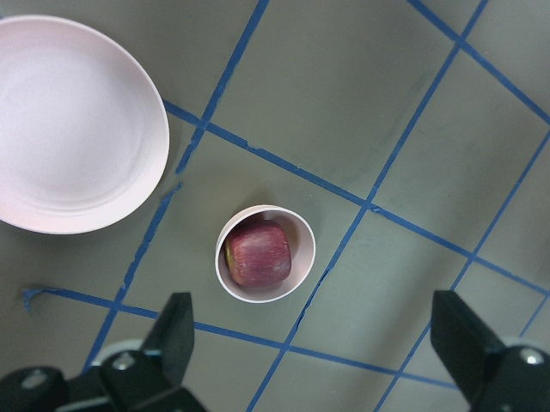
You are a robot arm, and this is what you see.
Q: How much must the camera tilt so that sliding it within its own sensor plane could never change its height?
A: 28°
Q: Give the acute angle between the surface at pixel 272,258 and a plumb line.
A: 74°
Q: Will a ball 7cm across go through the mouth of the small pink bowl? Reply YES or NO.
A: YES
